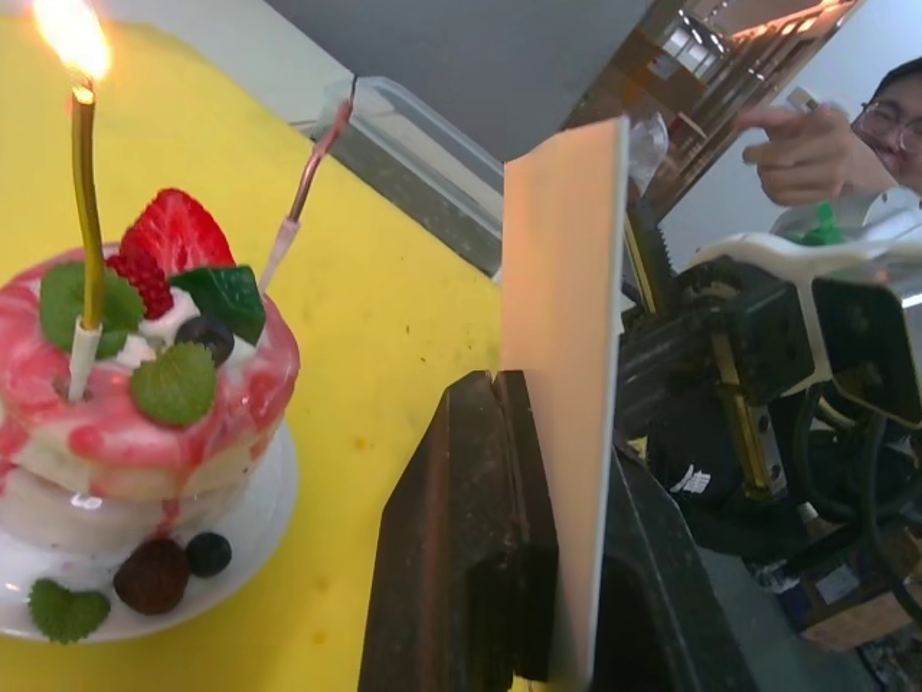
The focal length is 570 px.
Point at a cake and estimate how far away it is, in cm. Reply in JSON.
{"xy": [139, 462], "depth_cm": 12.6}
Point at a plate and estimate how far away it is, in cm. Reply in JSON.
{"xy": [254, 525], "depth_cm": 17.8}
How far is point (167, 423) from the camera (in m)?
0.13
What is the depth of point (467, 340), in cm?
34.5
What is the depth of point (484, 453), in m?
0.07
